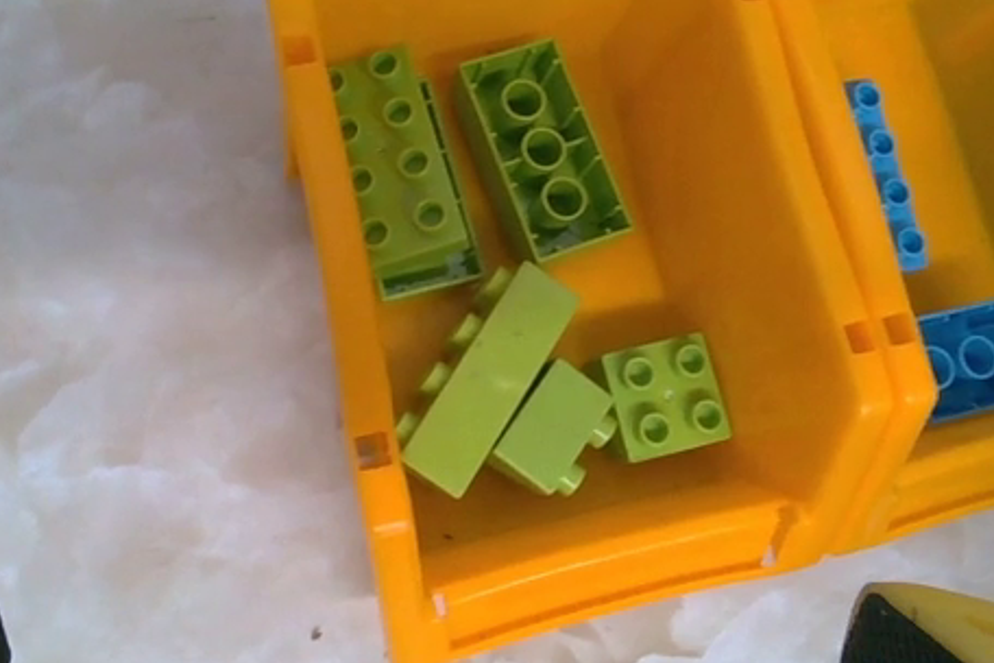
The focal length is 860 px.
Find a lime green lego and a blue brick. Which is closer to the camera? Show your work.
Lime green lego: pixel (502, 343), depth ≈ 22.8 cm
Blue brick: pixel (977, 343), depth ≈ 25.8 cm
Compare the depths: 22.8 < 25.8
Closer to the camera: lime green lego
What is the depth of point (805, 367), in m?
0.21
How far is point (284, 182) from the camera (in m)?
0.27
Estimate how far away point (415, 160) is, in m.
0.24
